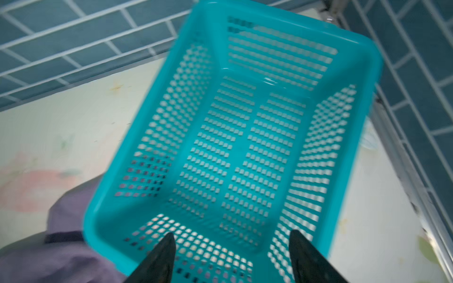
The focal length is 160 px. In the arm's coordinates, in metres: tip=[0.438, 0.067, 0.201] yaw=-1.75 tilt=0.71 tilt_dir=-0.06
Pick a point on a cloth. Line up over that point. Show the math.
Cloth: pixel (62, 260)
Spot straight below the gripper: (239, 204)
Error right in the image: about -0.300 m
Error up in the image: about -0.082 m
Image right, in the arm's axes = (cos(yaw), sin(yaw)) = (cos(-1.75), sin(-1.75)) = (-0.178, -0.984)
Image up, in the arm's axes = (-sin(yaw), cos(yaw)) = (0.984, -0.178)
Move = error right * image right + error up * image up = -0.300 * (-0.178, -0.984) + (-0.082) * (0.984, -0.178) = (-0.027, 0.310) m
Target = tip + move = (0.438, 0.067) + (-0.027, 0.310) = (0.411, 0.377) m
Distance to move = sqrt((-0.027)^2 + 0.310^2) = 0.311 m
Lined up to begin with (within 0.02 m)? 0.311 >= 0.02, so no
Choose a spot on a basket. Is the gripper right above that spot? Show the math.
Basket: pixel (230, 168)
Spot straight below the gripper: (239, 204)
Error right in the image: about -0.014 m
Error up in the image: about 0.056 m
Image right, in the arm's axes = (cos(yaw), sin(yaw)) = (cos(-1.75), sin(-1.75)) = (-0.178, -0.984)
Image up, in the arm's axes = (-sin(yaw), cos(yaw)) = (0.984, -0.178)
Move = error right * image right + error up * image up = -0.014 * (-0.178, -0.984) + 0.056 * (0.984, -0.178) = (0.058, 0.004) m
Target = tip + move = (0.438, 0.067) + (0.058, 0.004) = (0.496, 0.071) m
Distance to move = sqrt(0.058^2 + 0.004^2) = 0.058 m
Lined up (within 0.02 m)? 0.058 >= 0.02, so no
